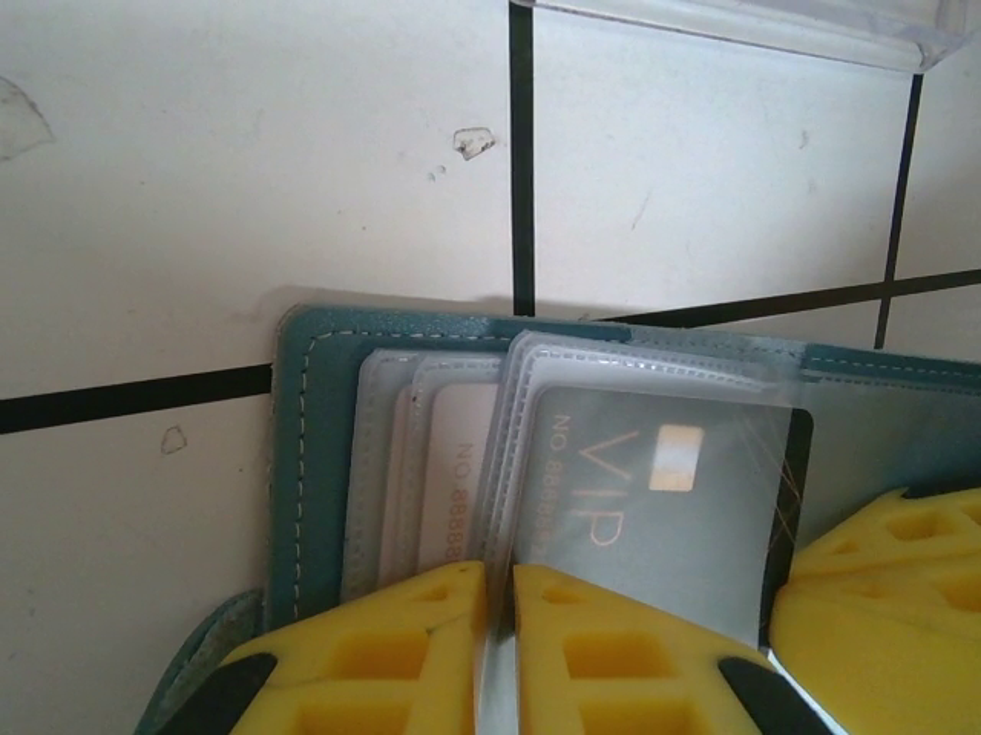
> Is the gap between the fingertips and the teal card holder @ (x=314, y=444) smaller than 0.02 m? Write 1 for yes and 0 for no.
0
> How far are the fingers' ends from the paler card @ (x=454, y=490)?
About 2 cm.
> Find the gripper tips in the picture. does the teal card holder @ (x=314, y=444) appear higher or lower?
Higher.
